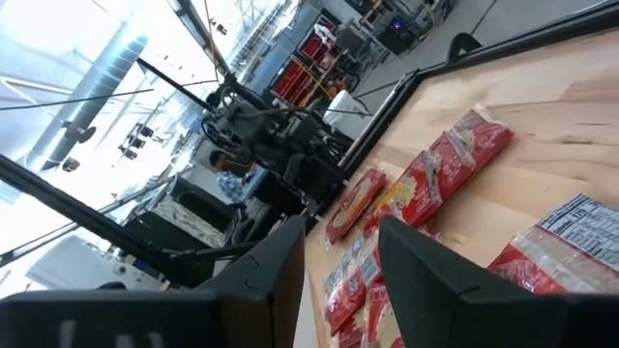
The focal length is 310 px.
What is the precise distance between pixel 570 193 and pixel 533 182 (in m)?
0.046

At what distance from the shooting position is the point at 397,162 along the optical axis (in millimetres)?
675

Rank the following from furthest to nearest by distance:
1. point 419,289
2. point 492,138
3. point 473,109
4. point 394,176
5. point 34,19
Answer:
point 34,19 → point 394,176 → point 473,109 → point 492,138 → point 419,289

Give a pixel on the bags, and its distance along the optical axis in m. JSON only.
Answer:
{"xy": [416, 184], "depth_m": 0.438}

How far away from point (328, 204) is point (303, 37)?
4517 mm

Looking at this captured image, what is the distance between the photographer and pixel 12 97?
334.0 cm

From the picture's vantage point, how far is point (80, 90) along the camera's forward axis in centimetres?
388.4

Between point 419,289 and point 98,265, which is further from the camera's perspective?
point 98,265

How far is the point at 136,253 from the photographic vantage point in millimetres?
916

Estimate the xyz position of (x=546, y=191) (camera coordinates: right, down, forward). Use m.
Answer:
(0.230, 0.017, 0.300)

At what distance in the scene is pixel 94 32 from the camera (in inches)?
147.24

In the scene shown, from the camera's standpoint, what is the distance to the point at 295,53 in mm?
4801

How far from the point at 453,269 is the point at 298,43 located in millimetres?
5169

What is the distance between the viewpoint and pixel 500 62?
555 millimetres

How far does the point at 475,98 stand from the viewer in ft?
1.812

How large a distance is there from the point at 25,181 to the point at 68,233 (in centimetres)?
390.7

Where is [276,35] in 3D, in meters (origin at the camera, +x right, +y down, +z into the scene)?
(-0.529, -2.128, 4.728)

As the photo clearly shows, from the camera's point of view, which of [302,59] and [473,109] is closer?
[473,109]
